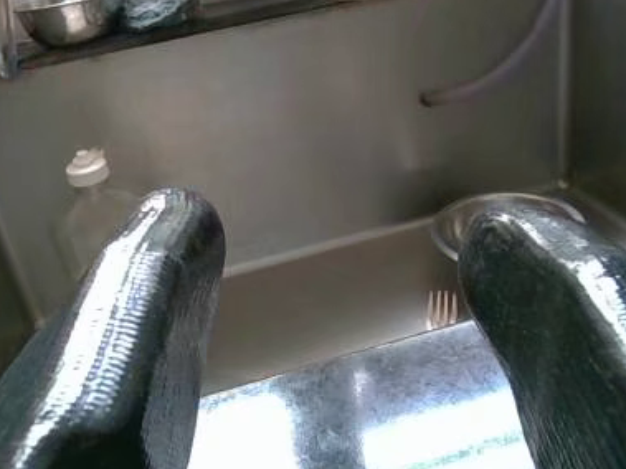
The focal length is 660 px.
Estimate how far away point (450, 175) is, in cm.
62.2
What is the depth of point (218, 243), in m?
0.10
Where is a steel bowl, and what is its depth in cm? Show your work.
Location: (65, 18)
Edges: (26, 28), (122, 4)
Apparent size = sqrt((122 - 26)^2 + (28 - 4)^2) = 99 px
Actual size ≈ 7.4 cm
Distance = focal length * actual size / apparent size = 660 * 7.4 / 99 = 49.3 cm
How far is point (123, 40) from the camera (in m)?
0.50
